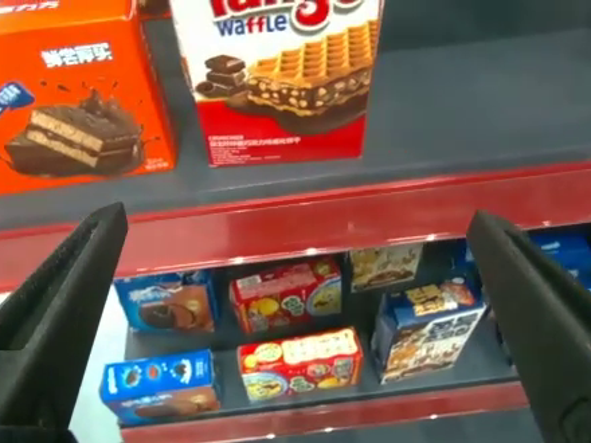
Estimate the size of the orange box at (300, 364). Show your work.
True size ≈ 14.6 cm
Endpoints: (241, 374), (362, 354)
Size in pixels = √((362 - 241)² + (374 - 354)²) = 123 px
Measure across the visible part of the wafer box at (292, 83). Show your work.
True size ≈ 9.6 cm
Endpoints: (190, 83), (370, 83)
Size in pixels = 370 - 190 = 180 px
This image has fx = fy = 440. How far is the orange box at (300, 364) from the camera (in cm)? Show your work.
Depth = focal length × true size / size in pixels = 440 × 14.6 / 123 = 52.2 cm
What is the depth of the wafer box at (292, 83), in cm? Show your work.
Depth = focal length × true size / size in pixels = 440 × 9.6 / 180 = 23.5 cm
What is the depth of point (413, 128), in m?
0.290
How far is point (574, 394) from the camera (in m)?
0.083
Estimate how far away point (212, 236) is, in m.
0.269
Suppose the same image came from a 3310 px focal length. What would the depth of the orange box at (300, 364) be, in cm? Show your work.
Depth = focal length × true size / size in pixels = 3310 × 14.6 / 123 = 392.9 cm
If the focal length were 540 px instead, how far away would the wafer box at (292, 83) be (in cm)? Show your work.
Depth = focal length × true size / size in pixels = 540 × 9.6 / 180 = 28.8 cm
